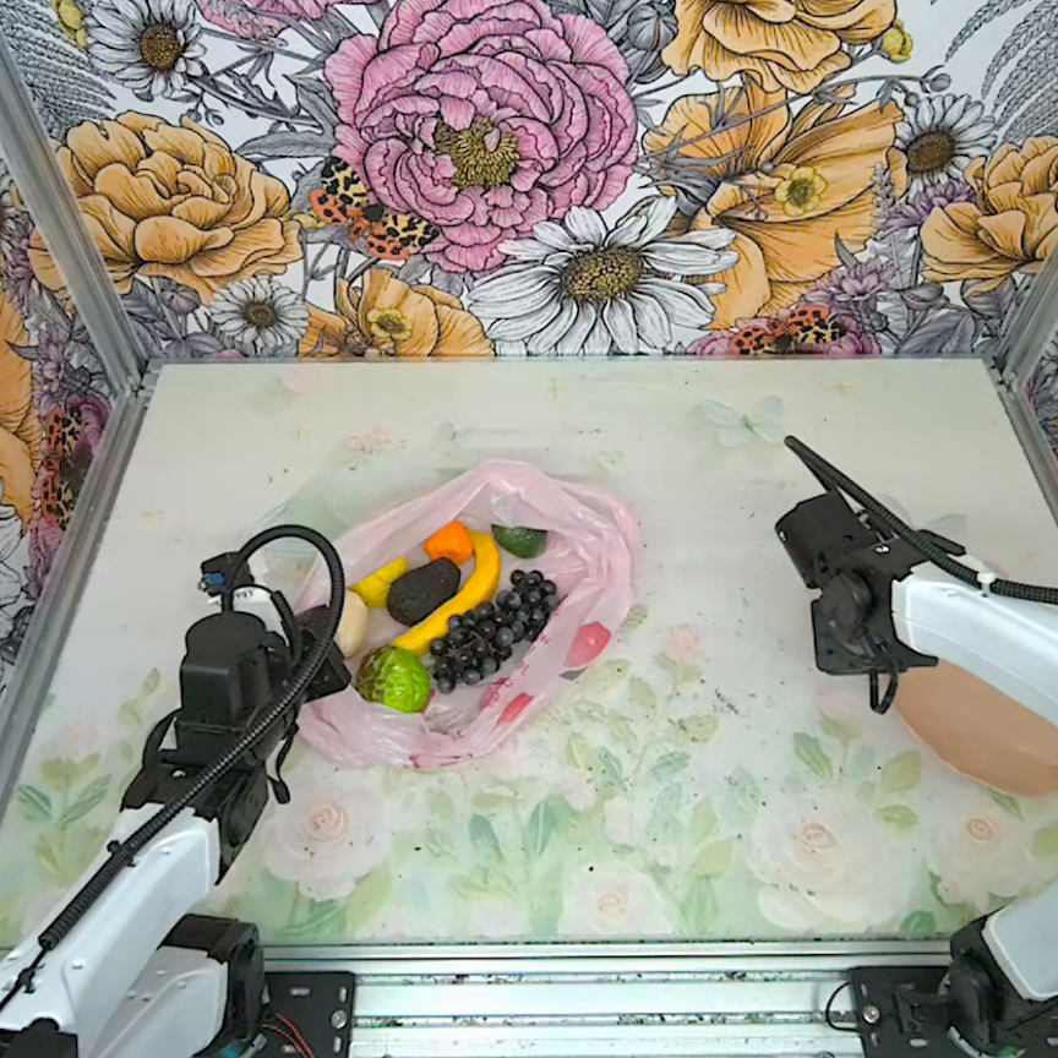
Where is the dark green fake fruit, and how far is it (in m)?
(527, 543), 1.011 m
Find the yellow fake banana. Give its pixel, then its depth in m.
(489, 559), 1.012 m
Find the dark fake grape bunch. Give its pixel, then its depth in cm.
(473, 645), 93.0 cm
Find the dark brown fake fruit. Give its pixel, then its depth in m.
(419, 590), 0.965 m
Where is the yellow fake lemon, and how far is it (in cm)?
(374, 589), 96.4 cm
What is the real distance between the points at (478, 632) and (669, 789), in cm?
23.6
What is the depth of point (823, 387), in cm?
123.7
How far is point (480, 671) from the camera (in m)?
0.921
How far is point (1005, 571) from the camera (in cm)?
103.5
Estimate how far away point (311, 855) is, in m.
0.843
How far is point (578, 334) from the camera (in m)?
1.259
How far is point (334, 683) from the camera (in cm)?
78.2
